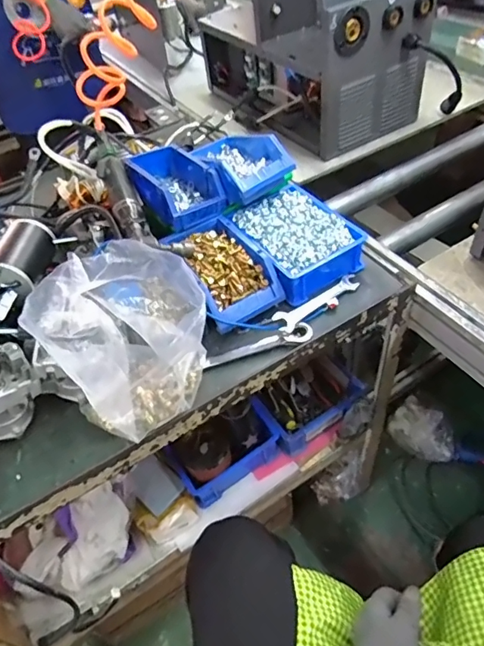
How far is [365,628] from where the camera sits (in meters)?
0.54

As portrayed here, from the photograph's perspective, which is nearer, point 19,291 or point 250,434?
point 19,291

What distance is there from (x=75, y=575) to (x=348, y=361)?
0.65 meters

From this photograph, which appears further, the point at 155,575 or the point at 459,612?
the point at 155,575

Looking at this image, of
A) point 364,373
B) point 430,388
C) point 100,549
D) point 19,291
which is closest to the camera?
point 19,291

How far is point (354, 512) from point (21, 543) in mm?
752

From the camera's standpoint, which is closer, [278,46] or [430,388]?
[278,46]

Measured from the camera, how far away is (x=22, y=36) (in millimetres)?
1327

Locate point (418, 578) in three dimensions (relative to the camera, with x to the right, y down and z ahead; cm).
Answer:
(40.4, 58.4, 108.3)

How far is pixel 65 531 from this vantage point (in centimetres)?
77.2

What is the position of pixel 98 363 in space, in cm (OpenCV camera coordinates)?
(-16.9, 4.7, 56.1)

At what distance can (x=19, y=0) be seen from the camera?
1326mm

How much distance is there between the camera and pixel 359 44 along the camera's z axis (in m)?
0.86

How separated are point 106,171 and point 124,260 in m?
0.28

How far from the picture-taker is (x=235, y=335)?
0.68 meters

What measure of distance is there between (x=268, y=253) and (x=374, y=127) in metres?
0.50

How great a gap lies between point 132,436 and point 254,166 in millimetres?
481

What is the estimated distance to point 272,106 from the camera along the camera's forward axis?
118.2cm

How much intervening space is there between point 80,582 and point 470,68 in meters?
1.49

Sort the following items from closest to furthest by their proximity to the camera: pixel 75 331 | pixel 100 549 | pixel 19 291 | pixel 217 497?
1. pixel 75 331
2. pixel 19 291
3. pixel 100 549
4. pixel 217 497

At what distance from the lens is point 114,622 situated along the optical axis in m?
1.05

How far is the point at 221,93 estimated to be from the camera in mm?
1286

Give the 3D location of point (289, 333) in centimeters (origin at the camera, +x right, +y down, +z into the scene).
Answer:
(6.7, 1.4, 66.1)
